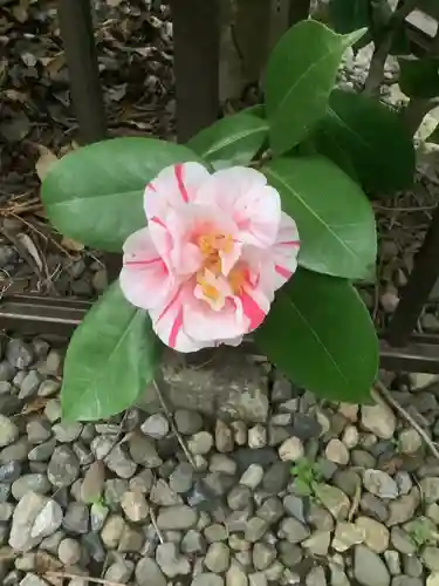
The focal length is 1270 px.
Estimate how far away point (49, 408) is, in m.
0.964
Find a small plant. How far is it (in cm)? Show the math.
Pixel: (239, 234)
Endpoints: (63, 389), (386, 108)
Span in the image = √((386 − 63)² + (389 − 108)²) = 428 px
Real span ≈ 20.6 cm
Distance = focal length × real span ÷ span in the image = 1270 × 20.6 ÷ 428 = 61.1 cm
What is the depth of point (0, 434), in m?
0.950
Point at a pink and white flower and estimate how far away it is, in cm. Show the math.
Pixel: (207, 254)
Endpoints: (172, 346), (242, 168)
Span in the image = √((242 − 172)² + (346 − 168)²) = 191 px
Real span ≈ 8.6 cm
Distance = focal length × real span ÷ span in the image = 1270 × 8.6 ÷ 191 = 57.2 cm
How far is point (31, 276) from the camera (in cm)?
104.3
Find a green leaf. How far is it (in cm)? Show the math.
Pixel: (105, 189)
Endpoints: (53, 224), (172, 143)
Span in the image = √((172 − 53)² + (224 − 143)²) = 144 px
Real span ≈ 6.9 cm
Distance = focal length × real span ÷ span in the image = 1270 × 6.9 ÷ 144 = 60.9 cm
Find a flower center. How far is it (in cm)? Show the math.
Pixel: (213, 268)
Endpoints: (213, 232), (223, 299)
Span in the image = √((223 − 213)² + (299 − 232)²) = 68 px
Real span ≈ 3.0 cm
Distance = focal length × real span ÷ span in the image = 1270 × 3.0 ÷ 68 = 56.0 cm
